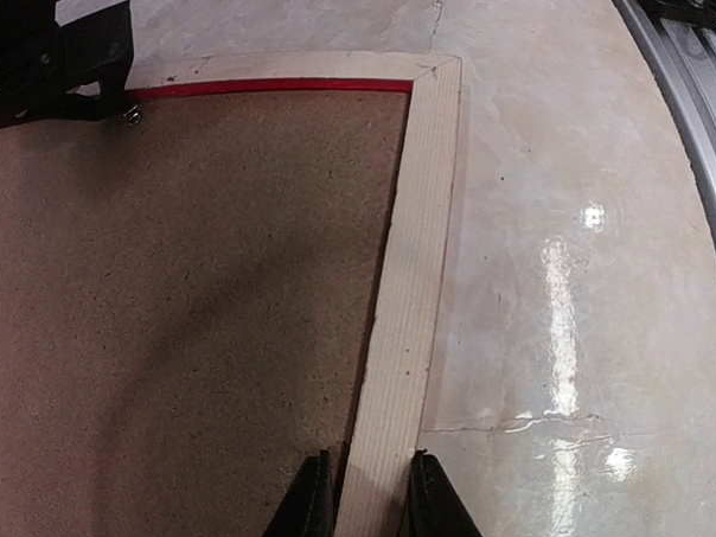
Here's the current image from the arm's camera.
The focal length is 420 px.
Along the optical axis, the spot at 153,19 is offset behind the spot at 281,389 by 91 millimeters.
The spot at 196,159 has a depth from the camera of 147 millimeters.
Between the spot at 173,308 and the spot at 504,532, the distance is 122 millimeters.
The spot at 153,19 and the spot at 590,198 sit about 256 millimeters from each other.
Between the spot at 504,532 and the spot at 590,198, the one that lies farther from the camera is the spot at 590,198.
From the spot at 281,389 to the spot at 103,389 it is 65 millimeters.
The depth at the spot at 173,308 is 127 millimeters.
In camera coordinates, the spot at 103,389 has a depth of 120 millimeters.
